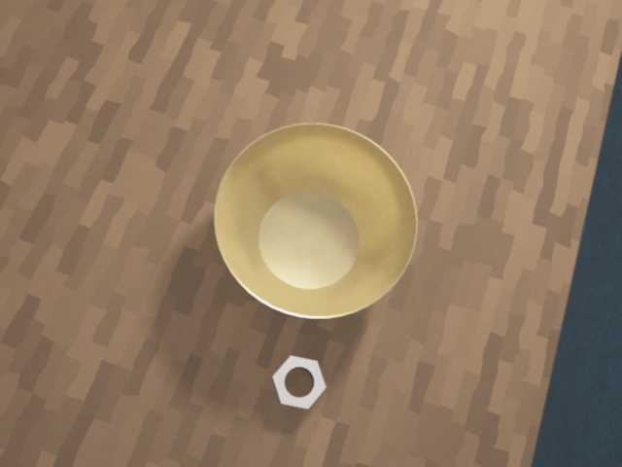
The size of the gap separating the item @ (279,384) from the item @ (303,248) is 1.4 inches.
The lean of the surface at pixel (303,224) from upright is 90°.
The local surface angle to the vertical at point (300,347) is 90°.
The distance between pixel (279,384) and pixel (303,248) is 4.8 inches.
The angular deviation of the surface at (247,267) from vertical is 39°.
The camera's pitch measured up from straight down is 17°.
